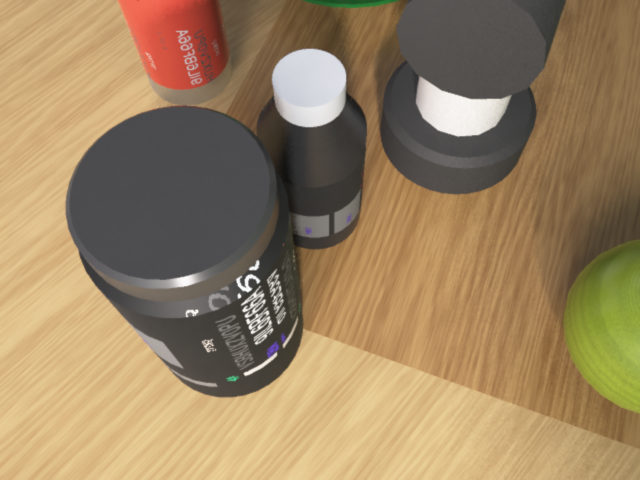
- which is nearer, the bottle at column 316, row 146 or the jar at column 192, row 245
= jar
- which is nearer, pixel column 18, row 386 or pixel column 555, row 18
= pixel column 555, row 18
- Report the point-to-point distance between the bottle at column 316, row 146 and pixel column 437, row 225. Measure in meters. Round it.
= 0.11
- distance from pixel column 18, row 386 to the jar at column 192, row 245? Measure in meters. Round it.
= 0.18
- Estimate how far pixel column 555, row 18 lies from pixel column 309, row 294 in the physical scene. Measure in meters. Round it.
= 0.17
